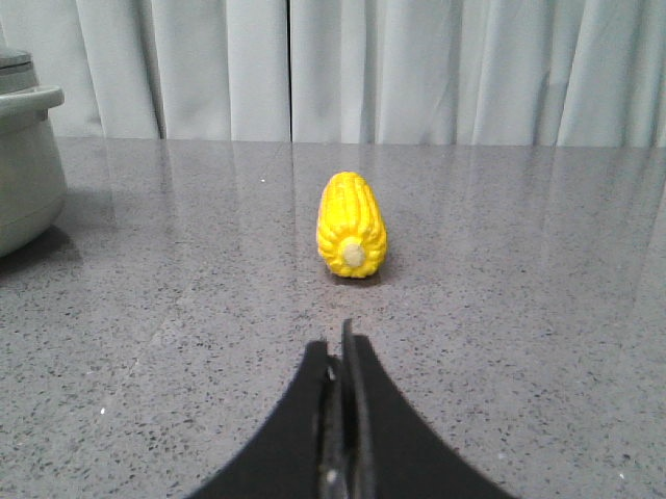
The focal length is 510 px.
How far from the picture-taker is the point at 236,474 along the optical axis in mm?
66

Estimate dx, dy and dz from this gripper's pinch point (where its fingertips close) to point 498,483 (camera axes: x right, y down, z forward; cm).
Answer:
(6.4, 6.5, 8.7)

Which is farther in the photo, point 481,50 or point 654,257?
point 481,50

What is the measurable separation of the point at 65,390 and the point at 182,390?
58mm

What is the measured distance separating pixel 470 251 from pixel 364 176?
0.730 ft

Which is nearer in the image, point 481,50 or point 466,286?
point 466,286

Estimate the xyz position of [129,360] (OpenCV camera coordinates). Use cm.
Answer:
(-10.7, 6.6, 27.7)

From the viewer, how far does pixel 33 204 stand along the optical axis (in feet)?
1.23

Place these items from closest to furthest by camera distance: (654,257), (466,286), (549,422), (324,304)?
(549,422) → (324,304) → (466,286) → (654,257)

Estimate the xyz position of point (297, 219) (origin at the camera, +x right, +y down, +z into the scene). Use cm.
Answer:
(-3.0, -1.6, 47.0)

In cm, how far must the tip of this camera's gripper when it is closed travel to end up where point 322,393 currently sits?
2.9

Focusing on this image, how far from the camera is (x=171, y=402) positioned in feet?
0.81

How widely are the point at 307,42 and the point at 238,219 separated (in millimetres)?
351

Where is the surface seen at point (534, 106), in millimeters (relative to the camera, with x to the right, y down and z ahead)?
(290, -185, 730)

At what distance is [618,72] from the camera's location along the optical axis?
2.307ft

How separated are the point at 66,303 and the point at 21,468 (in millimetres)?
140

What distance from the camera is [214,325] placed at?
307 millimetres

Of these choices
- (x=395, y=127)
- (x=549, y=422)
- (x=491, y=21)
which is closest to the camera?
(x=549, y=422)

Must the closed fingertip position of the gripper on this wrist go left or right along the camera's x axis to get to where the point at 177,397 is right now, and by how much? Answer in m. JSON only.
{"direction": "left", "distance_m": 0.076}

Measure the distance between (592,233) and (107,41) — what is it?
2.154 feet

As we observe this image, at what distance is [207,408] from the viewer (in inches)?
9.57

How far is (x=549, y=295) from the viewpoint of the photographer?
1.122ft

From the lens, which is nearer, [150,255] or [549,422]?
[549,422]

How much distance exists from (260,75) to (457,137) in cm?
29.9

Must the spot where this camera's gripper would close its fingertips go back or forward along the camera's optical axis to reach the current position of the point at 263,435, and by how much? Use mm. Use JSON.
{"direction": "back", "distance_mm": 40}

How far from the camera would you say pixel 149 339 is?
294 mm

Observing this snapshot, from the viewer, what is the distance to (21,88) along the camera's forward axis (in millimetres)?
363
